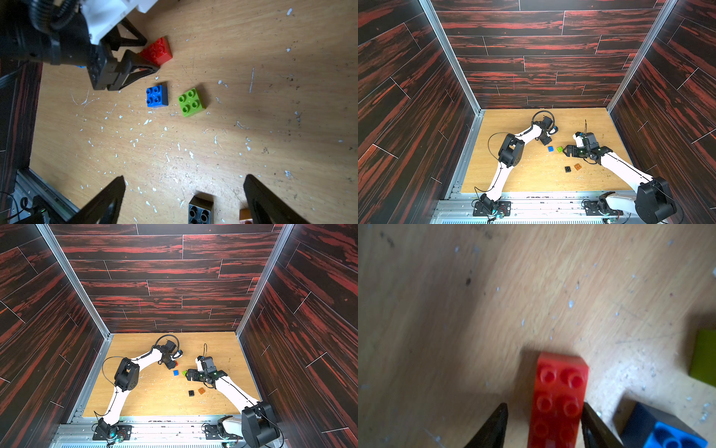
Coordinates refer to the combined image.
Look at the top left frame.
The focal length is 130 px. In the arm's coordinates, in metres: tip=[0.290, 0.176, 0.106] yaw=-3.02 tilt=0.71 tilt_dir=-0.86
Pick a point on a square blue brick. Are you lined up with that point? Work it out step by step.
Square blue brick: pixel (156, 96)
Where the gripper would land if it went straight down: (210, 155)
Offset right in the image ≈ -0.082 m
Offset up in the image ≈ 0.084 m
Image right, in the arm's axes = (cos(yaw), sin(yaw)) = (cos(-3.02), sin(-3.02)) = (-0.993, -0.121)
Image up, in the arm's axes = (-sin(yaw), cos(yaw)) = (0.121, -0.993)
Move = offset right × image right + offset up × image up = -0.082 × (-0.993, -0.121) + 0.084 × (0.121, -0.993) = (0.092, -0.073) m
Goal = tip + move = (0.290, 0.176) + (0.092, -0.073) = (0.382, 0.103) m
Length of the move = √(0.092² + (-0.073)²) = 0.117 m
Lined up (within 0.02 m)? 0.117 ≥ 0.02, so no
